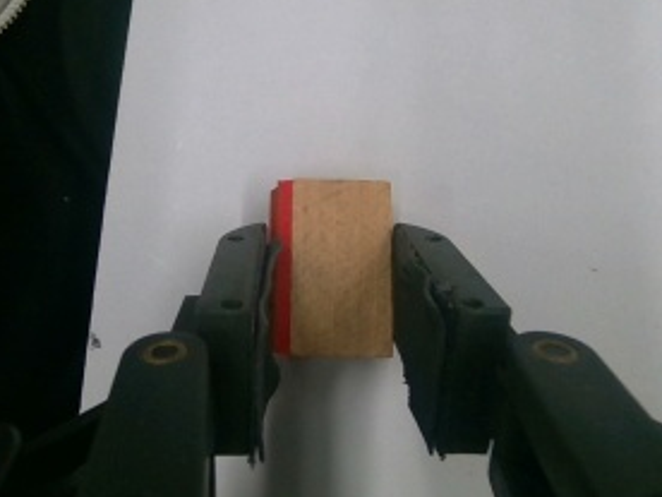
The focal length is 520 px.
Roughly how long would you say the small wooden block @ x=332, y=270 is? No need to be exact. Tell me briefly. At its longest, the small wooden block @ x=332, y=270 measures roughly 1 inch.
What distance separates the small wooden block @ x=332, y=270 from the camera? No need to be exact. Tell me briefly. The distance from the camera to the small wooden block @ x=332, y=270 is 3 inches.
Does the small wooden block @ x=332, y=270 have a width larger than 1.7 inches? (yes/no) no
